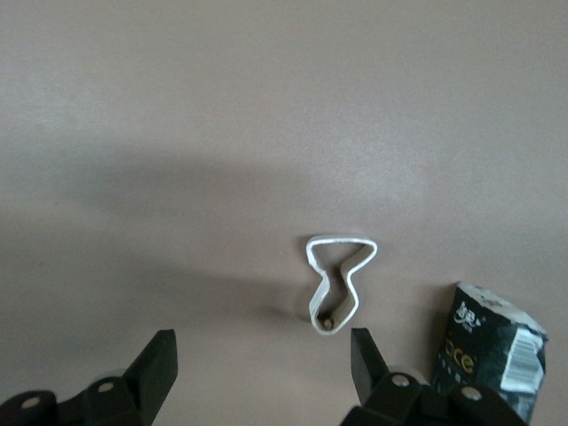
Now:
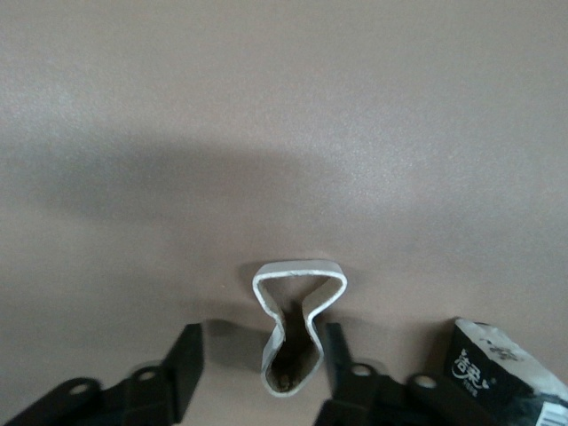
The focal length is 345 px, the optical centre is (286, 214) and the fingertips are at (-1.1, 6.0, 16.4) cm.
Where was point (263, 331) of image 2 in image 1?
[311, 285]
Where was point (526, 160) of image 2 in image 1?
[514, 161]
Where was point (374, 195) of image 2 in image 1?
[397, 186]
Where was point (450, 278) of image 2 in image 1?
[454, 250]
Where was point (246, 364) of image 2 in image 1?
[297, 311]
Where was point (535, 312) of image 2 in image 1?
[519, 279]
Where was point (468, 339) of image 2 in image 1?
[466, 295]
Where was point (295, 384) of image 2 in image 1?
[336, 325]
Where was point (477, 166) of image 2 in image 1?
[475, 165]
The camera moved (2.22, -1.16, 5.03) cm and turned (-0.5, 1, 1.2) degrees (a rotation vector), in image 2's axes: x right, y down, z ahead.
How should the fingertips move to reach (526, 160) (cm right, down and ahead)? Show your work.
Same point in image 1: (514, 161)
Lens distortion: small
Corrected for the turn = (514, 161) rotated by (0.5, -1, -1.2) degrees = (505, 154)
Shift in x = 505 - 526 = -21 px
Pixels from centre = 505 - 286 = 219 px
Depth = (focal length * move right - pixels from centre * move ahead) / shift = (345 * 2.22 - 219 * 5.03) / (-21) = (765.9 - 1101.57) / (-21) = -335.67 / (-21) = 16.0 cm
Right of the camera = (x - centre x) * depth / focal length = (526 - 286) * 16.0 / 345 = 11.1 cm
Down from the camera = (y - centre y) * depth / focal length = (160 - 214) * 16.0 / 345 = -2.5 cm
From the fingertips = (right, down, depth) - fingertips = (11.1, -2.5, 16.0) - (-1.1, 6.0, 16.4) = (12.2, -8.5, -0.4) cm
Between the fingers? no
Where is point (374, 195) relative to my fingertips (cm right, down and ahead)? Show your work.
Same point in image 1: (397, 186)
Lens distortion: small
Corrected for the turn = (397, 186) rotated by (0.5, -1, -1.2) degrees = (390, 181)
Shift in x = 390 - 374 = 16 px
Pixels from centre = 390 - 286 = 104 px
Depth = (focal length * move right - pixels from centre * move ahead) / shift = (345 * 2.22 - 104 * 5.03) / 16 = (765.9 - 523.12) / 16 = 242.78 / 16 = 15.2 cm
Right of the camera = (x - centre x) * depth / focal length = (374 - 286) * 15.2 / 345 = 3.9 cm
Down from the camera = (y - centre y) * depth / focal length = (195 - 214) * 15.2 / 345 = -0.8 cm
From the fingertips = (right, down, depth) - fingertips = (3.9, -0.8, 15.2) - (-1.1, 6.0, 16.4) = (5.0, -6.8, -1.2) cm
Between the fingers? no
